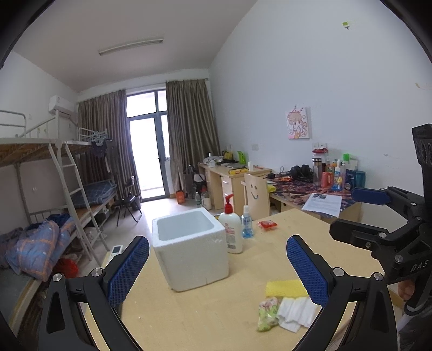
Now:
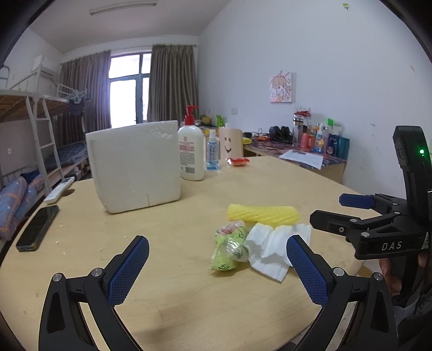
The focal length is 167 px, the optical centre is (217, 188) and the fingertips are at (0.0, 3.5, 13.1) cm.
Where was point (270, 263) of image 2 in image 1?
[290, 322]
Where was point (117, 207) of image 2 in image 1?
[181, 287]
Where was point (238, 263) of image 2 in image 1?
[272, 326]
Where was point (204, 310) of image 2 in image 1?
out of view
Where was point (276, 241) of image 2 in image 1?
[295, 311]
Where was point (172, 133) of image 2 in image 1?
[221, 238]
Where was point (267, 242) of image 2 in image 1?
[289, 312]
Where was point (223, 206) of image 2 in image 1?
[262, 281]
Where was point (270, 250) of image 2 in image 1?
[290, 318]
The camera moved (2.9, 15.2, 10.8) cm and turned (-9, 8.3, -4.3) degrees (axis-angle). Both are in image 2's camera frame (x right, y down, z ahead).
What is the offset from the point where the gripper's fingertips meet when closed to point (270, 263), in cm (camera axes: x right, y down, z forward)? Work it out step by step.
Same point in image 1: (290, 322)
Lens distortion: too large to triangulate
Estimated depth ≈ 17.1 cm
Right of the camera ≈ 6.0 cm
Down from the camera ≈ 8.6 cm
From the fingertips = (right, down, depth) - fingertips = (6.0, 8.6, 17.1) - (0.0, 3.5, 13.1) = (6.0, 5.1, 4.0) cm
Is that point where the fingertips would close? no
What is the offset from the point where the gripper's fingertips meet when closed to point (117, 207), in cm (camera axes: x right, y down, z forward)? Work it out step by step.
Same point in image 1: (181, 287)
Lens distortion: too large to triangulate
Estimated depth ≈ 27.6 cm
Right of the camera ≈ -19.2 cm
Down from the camera ≈ 3.7 cm
From the fingertips = (right, down, depth) - fingertips = (-19.2, 3.7, 27.6) - (0.0, 3.5, 13.1) = (-19.2, 0.2, 14.5) cm
Is that point where the fingertips would close? no
